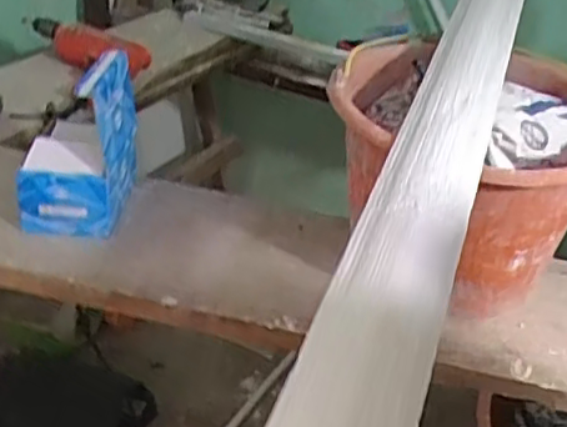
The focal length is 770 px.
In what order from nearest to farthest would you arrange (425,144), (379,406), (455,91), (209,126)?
(379,406) < (425,144) < (455,91) < (209,126)

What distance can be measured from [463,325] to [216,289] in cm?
23.9

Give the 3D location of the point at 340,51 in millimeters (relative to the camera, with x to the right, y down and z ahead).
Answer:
(104, -296, 1409)

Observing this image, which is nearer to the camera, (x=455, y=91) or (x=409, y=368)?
(x=409, y=368)

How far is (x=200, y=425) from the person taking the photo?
1859 mm

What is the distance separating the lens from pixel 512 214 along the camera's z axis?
24.77 inches

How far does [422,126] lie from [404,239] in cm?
16.4

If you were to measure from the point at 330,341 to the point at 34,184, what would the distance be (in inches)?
18.58

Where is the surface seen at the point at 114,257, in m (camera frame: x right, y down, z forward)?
(-0.164, 0.043, 0.752)

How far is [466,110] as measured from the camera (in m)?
0.662

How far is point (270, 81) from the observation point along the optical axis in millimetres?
1624

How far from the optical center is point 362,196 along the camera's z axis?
72.2 cm

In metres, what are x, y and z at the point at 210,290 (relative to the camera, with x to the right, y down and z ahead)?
(-0.070, 0.074, 0.742)

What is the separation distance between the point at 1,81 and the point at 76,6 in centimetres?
55.2

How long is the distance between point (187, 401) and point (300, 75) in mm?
820

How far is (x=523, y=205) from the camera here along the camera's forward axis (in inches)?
24.35

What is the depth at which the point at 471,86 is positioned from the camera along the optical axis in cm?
68.0

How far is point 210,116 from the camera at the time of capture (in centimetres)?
210.9

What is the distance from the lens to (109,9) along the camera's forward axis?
1.811 meters

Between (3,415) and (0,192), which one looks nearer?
(0,192)

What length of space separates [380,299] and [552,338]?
34.8cm

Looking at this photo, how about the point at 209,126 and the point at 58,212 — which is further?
the point at 209,126

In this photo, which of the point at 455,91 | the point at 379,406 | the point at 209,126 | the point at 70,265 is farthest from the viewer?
the point at 209,126
